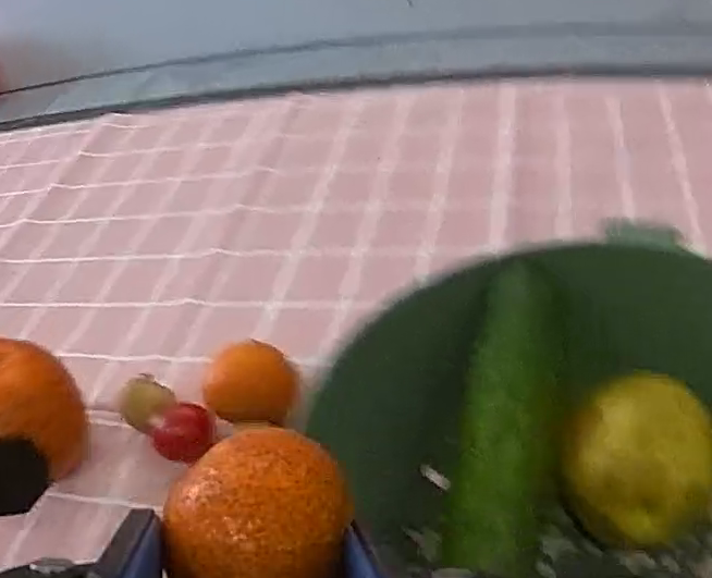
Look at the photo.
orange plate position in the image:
Orange plate not found.
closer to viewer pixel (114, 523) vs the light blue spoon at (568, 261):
Not in frame.
